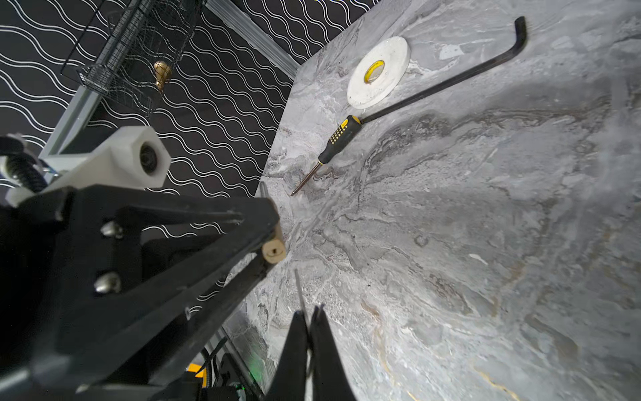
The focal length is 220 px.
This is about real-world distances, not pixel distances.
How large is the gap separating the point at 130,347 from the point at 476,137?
0.294m

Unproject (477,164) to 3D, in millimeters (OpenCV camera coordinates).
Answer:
(165, -28, 219)

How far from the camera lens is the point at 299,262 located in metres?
0.373

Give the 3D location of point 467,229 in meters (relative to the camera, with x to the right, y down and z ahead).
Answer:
(0.146, 0.030, 0.206)

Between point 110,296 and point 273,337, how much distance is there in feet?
1.115

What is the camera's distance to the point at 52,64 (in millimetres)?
431

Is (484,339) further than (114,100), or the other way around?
(114,100)

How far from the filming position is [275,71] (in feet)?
2.429

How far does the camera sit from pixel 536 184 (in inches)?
7.11

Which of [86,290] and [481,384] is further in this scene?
[481,384]

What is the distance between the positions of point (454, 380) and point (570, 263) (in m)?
0.116

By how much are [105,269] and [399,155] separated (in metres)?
0.296

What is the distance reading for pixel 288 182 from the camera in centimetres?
49.9

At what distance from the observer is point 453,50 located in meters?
0.286

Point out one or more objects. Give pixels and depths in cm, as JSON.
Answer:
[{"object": "keyhole", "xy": [274, 250], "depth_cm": 11.3}, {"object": "screwdriver", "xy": [341, 136], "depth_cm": 36.7}, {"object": "key", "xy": [299, 288], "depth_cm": 34.1}, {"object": "bent hex wrench", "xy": [450, 83], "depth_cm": 26.7}]

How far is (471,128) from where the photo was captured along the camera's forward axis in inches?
9.25

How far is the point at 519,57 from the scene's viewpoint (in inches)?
8.76

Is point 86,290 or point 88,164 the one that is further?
point 88,164
